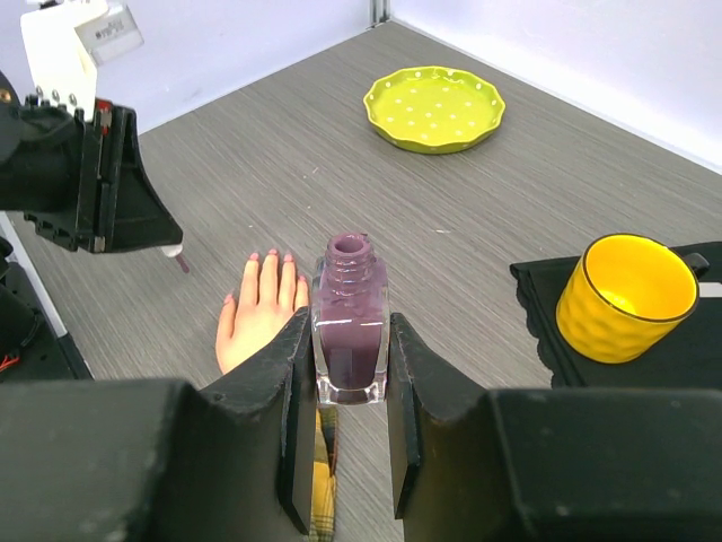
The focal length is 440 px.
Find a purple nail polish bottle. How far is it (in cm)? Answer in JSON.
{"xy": [350, 293], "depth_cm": 11.3}
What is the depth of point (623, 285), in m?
0.410
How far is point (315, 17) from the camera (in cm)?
78.3
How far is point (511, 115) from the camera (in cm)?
63.1
